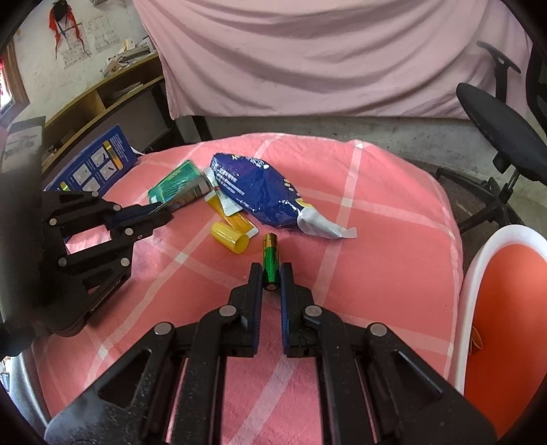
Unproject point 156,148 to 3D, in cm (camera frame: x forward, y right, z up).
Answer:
(122.9, -77.5, 47.5)

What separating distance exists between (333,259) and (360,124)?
38.46 inches

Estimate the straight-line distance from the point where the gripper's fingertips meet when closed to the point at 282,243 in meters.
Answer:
0.027

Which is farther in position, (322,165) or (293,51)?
(293,51)

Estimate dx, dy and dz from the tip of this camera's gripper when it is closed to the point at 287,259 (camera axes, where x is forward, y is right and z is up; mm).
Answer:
(7, 11, 9)

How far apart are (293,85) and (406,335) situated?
953 mm

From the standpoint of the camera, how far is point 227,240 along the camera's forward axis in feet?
0.485

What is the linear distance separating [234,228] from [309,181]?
0.082m

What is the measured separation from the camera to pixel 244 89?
2.831ft

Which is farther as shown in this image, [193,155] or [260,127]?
[260,127]

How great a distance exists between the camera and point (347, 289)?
11.4 centimetres

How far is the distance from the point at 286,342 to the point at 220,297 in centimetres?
6.7

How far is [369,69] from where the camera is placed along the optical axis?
23.69 inches

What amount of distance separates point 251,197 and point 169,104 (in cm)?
111.1

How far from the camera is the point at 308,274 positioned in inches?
4.94

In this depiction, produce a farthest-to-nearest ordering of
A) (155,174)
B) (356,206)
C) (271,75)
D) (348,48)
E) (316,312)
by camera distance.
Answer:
(271,75) → (348,48) → (155,174) → (356,206) → (316,312)

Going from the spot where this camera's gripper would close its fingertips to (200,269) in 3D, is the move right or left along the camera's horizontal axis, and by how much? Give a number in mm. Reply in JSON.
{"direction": "left", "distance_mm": 51}

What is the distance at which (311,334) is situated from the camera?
0.233ft

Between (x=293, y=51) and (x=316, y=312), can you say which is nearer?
(x=316, y=312)

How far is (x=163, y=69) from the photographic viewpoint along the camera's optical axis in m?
0.772

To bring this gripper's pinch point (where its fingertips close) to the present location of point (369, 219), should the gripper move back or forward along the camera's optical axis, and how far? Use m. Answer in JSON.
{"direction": "forward", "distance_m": 0.021}

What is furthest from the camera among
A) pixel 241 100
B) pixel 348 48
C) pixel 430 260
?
pixel 241 100

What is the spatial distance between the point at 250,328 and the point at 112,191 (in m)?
0.296

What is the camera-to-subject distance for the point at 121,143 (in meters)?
0.260

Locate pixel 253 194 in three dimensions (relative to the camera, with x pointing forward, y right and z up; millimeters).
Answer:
(153, -12, 17)

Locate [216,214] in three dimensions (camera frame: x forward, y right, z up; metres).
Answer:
(0.183, -0.047, 0.003)

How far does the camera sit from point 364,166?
0.192 metres
